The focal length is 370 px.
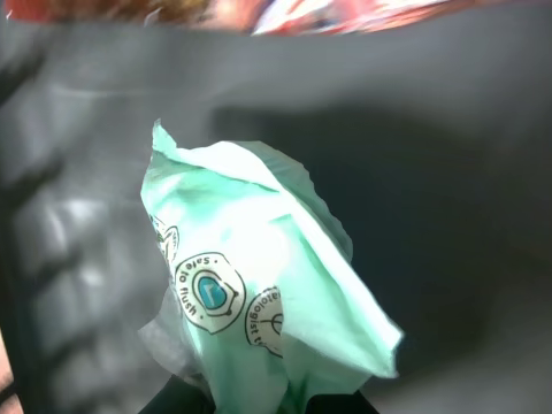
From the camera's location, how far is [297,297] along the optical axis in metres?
0.077

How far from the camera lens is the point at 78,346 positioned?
14.8 centimetres

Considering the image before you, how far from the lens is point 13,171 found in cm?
12.7

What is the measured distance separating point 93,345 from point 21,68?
108 mm

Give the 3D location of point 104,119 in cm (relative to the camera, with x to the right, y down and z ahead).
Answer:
(-5.9, -3.0, 12.4)

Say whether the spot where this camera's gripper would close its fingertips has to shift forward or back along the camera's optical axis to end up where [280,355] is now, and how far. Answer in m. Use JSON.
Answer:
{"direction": "back", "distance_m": 0.020}

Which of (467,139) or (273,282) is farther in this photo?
(467,139)

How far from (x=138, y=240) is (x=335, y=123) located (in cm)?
8.2

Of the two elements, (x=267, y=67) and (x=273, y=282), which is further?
(x=267, y=67)

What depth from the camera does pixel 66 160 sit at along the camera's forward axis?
5.09 inches

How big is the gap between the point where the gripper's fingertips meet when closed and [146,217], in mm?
63

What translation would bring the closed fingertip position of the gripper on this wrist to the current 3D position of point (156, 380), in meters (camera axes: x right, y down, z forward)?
(-0.044, 0.038, 0.057)

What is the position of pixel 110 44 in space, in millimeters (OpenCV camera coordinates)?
(-53, -52, 117)

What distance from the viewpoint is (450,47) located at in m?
0.107

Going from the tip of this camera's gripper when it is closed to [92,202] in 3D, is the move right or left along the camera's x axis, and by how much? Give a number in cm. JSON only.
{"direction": "left", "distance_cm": 6.2}

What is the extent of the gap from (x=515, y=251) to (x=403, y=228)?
0.035 metres

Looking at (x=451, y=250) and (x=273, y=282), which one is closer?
(x=273, y=282)

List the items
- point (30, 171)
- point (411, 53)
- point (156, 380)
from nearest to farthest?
1. point (411, 53)
2. point (30, 171)
3. point (156, 380)

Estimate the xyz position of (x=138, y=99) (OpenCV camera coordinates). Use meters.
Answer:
(-0.046, -0.036, 0.121)

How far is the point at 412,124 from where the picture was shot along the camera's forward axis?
4.50 inches

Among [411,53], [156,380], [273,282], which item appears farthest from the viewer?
[156,380]

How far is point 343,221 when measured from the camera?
125mm

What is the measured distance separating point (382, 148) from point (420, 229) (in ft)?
0.096

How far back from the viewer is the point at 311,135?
118 millimetres

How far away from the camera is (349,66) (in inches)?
4.39

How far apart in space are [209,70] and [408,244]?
8.5 centimetres

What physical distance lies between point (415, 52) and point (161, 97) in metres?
0.079
